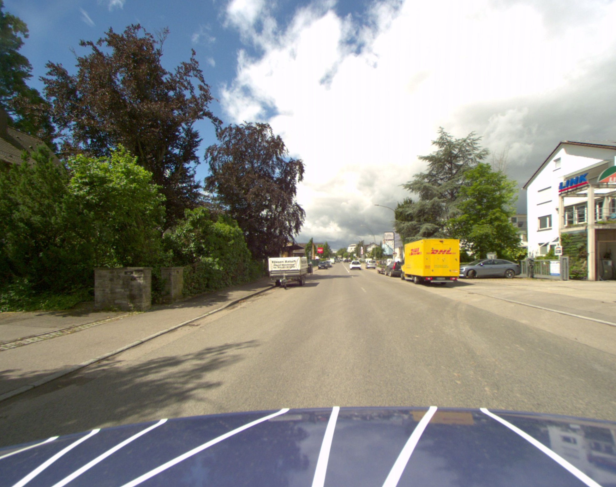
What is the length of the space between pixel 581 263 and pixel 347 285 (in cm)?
1608

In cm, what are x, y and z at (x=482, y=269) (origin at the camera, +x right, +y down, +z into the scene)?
(1331, 195, 2039)

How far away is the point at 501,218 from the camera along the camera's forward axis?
74.2 feet

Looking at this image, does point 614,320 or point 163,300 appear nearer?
point 614,320

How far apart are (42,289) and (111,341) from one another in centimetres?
546

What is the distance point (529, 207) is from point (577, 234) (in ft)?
42.8

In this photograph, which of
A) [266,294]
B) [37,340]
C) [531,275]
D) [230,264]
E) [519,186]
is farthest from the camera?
[519,186]

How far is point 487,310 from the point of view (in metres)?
8.82

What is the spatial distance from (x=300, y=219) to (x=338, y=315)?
1694cm

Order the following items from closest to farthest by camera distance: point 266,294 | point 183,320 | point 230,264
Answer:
point 183,320, point 266,294, point 230,264

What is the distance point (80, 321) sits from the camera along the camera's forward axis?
8.56 m

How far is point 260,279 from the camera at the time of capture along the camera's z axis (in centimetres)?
2209

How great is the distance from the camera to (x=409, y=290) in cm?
1506

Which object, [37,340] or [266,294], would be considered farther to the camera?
[266,294]

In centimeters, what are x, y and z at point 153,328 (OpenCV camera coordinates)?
(-391, 221, 773)

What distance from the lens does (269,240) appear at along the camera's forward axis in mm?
25573

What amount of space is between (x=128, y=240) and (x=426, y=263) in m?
14.7

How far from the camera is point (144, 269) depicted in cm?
1113

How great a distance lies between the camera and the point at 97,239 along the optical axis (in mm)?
10226

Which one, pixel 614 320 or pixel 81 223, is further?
pixel 81 223

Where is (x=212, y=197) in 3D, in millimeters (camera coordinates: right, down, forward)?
(-9525, -4596, 31095)

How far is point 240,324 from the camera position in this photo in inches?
314

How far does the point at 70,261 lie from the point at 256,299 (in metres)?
6.32
